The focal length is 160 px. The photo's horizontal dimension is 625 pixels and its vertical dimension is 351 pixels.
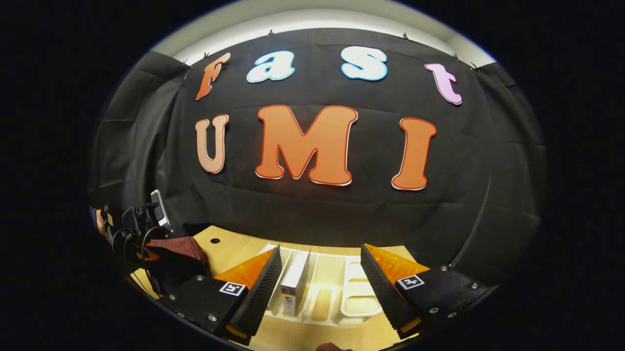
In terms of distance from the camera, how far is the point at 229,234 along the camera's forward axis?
0.729 m

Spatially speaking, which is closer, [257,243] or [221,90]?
[221,90]

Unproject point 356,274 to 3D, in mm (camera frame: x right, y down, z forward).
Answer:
(108, 273, 314)

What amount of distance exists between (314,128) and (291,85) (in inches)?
8.79

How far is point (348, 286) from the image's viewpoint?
0.911 feet

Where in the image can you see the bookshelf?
(317, 270)

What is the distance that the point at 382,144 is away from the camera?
47.6 centimetres

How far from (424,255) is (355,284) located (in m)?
0.634

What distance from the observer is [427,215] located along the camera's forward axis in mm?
549

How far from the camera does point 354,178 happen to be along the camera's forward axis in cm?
52.9

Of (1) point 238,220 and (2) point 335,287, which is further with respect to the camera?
(1) point 238,220

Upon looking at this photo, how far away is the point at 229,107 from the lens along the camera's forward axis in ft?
1.737

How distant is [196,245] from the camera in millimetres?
419

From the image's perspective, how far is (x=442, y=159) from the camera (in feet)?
1.482

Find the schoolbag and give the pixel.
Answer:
(178, 251)

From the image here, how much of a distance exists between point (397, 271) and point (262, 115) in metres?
0.607

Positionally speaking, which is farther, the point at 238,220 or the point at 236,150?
the point at 238,220

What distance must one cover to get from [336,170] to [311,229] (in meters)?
0.322

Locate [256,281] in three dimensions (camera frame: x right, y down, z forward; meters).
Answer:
(-0.040, 0.081, 0.081)
